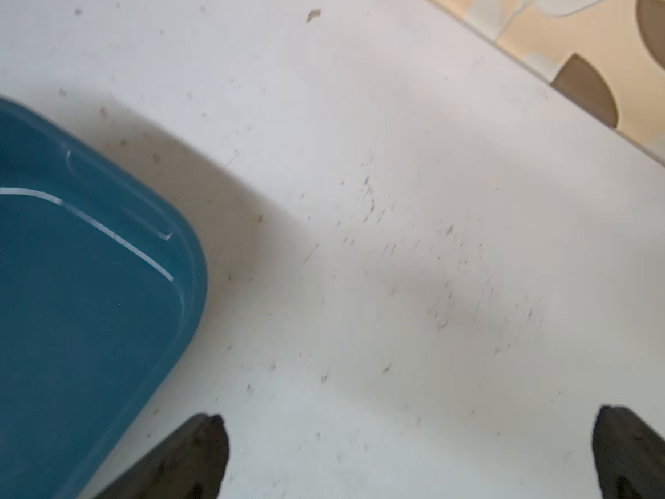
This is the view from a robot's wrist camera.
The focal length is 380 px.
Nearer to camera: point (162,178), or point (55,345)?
point (55,345)

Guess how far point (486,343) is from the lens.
approximately 0.280 m

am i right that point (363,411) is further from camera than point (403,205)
nope

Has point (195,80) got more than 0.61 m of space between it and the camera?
nope

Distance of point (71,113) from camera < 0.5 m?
yep

